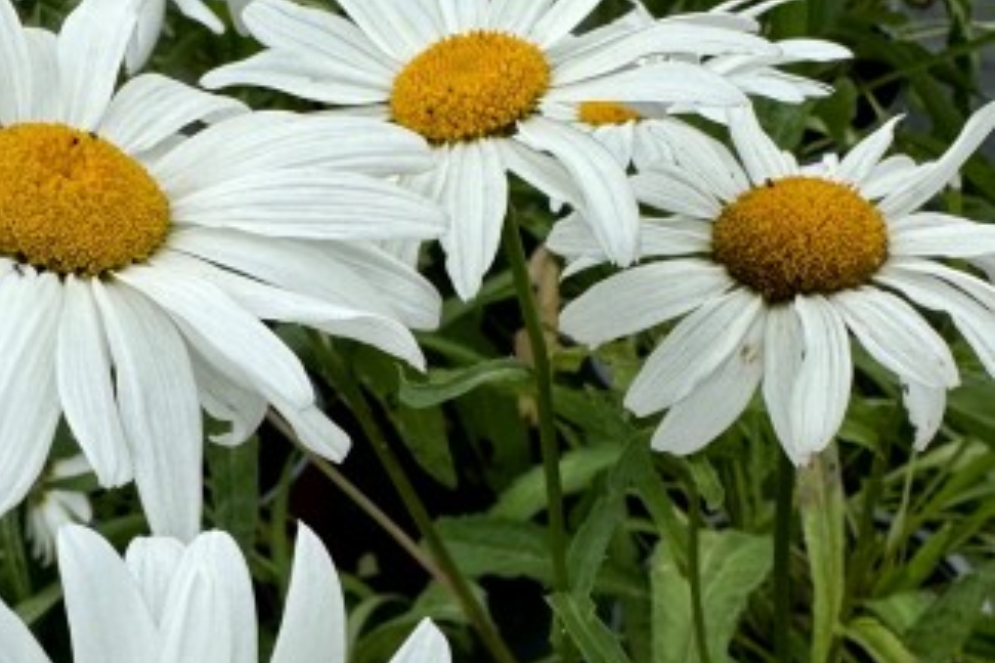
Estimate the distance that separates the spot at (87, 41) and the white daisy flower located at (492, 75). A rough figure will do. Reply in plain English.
Just about 6 centimetres.
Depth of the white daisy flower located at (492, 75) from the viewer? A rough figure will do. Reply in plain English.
Roughly 40 centimetres.
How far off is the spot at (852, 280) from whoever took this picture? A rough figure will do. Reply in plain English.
About 40 centimetres.
